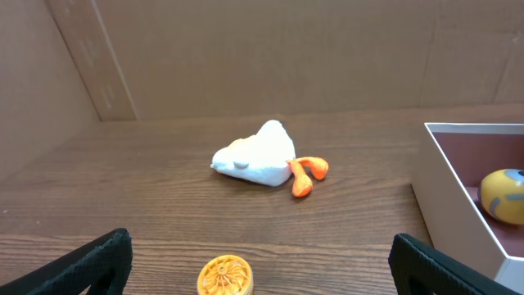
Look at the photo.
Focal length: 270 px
**Question:** Could you tell me how far to the left or right the rounded yellow toy near (501,189) is from the fingers? Use m.
**Answer:** right 0.247

**Question:** I'd like the distance from the camera to the rounded yellow toy near (501,189). Use m. Just the number.
**Answer:** 0.272

